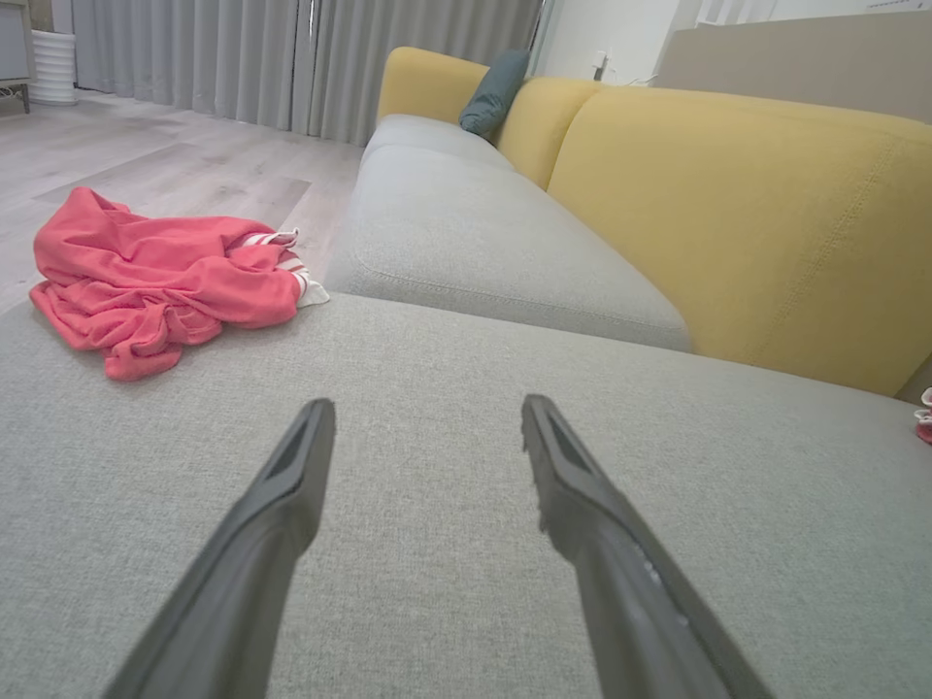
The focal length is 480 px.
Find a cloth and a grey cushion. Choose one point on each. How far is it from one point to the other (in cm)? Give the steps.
Cloth: at (208, 287), depth: about 33.1 cm
Grey cushion: at (462, 244), depth: about 72.2 cm
Offset across the image: about 24.8 cm
Depth offset = 72.2 - 33.1 = 39.1 cm
Total distance = sqrt(offset across the image^2 + depth offset^2) = sqrt(24.8^2 + 39.1^2) = 46.3 cm
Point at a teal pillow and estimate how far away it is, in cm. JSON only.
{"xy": [484, 113], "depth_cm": 226.6}
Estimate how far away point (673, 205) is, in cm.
90.5
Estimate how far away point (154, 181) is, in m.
1.830
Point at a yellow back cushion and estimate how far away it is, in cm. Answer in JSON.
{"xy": [812, 219], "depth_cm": 61.5}
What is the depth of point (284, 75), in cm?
328.4
